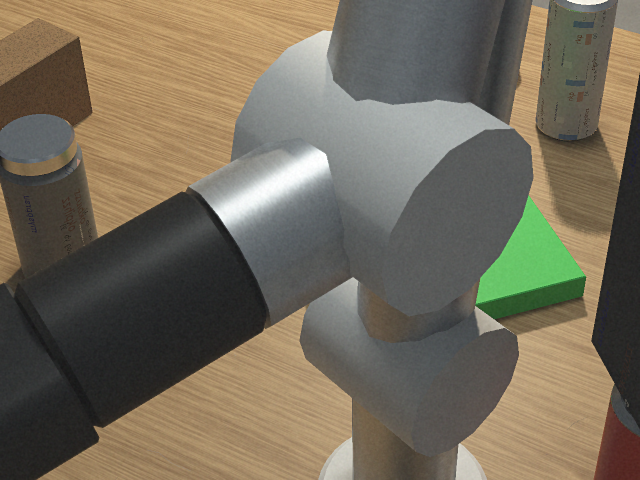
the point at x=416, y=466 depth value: 69.9 cm
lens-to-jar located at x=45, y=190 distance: 87.4 cm
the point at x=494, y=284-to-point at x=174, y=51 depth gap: 26.8 cm
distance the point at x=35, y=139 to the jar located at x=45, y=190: 3.6 cm
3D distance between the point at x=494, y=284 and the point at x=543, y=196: 13.5 cm
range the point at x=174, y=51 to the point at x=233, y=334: 76.2 cm
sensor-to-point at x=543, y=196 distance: 101.3 cm
